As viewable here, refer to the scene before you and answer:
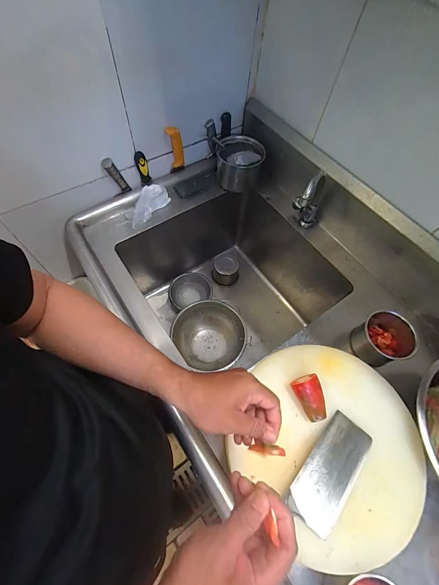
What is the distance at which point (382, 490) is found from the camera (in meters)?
0.47

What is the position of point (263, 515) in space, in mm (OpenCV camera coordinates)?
(44, 224, 271)

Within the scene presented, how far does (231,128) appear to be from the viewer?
0.92 meters

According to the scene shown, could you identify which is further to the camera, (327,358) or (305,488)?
(327,358)

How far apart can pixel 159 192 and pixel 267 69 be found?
525 mm

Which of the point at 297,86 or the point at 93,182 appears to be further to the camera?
the point at 297,86

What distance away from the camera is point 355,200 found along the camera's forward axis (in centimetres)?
75.0

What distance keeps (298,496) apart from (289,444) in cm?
7.9

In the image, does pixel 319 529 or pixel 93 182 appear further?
pixel 93 182

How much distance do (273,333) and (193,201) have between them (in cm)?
56.6

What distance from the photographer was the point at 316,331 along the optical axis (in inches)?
27.61

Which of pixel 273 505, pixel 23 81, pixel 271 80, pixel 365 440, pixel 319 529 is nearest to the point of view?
pixel 273 505

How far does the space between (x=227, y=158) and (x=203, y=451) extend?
30.48 inches

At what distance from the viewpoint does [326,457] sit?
48.9 cm

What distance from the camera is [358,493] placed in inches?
18.73

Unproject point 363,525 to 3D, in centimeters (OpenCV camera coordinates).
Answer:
(23.9, 38.7, 44.9)

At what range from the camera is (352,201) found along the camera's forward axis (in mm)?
757

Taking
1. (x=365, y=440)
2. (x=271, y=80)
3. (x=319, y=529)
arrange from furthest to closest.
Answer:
(x=271, y=80) > (x=365, y=440) > (x=319, y=529)

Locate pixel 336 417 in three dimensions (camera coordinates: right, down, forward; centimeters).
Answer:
(23.0, 24.4, 52.9)

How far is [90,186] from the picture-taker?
0.76 m

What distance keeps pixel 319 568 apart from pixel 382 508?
14.1cm

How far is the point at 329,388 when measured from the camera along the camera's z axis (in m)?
0.55

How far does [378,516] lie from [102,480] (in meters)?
0.47
